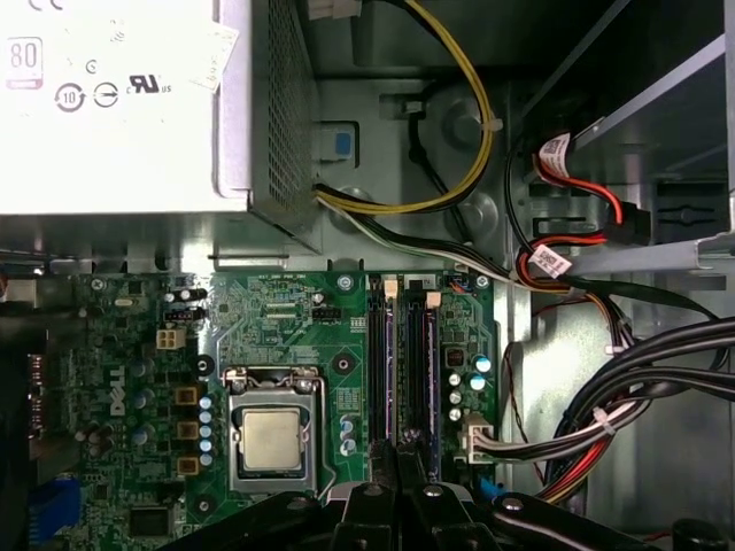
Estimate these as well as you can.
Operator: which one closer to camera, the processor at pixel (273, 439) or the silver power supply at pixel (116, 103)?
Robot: the silver power supply
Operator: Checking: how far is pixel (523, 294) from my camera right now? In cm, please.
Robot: 24.7 cm
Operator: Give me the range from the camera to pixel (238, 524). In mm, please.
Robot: 92 mm
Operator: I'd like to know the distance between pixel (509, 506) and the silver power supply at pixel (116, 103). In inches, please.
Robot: 5.0 in
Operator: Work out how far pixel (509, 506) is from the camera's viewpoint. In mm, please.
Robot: 104 mm
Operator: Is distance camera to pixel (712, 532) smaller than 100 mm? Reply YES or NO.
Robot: NO
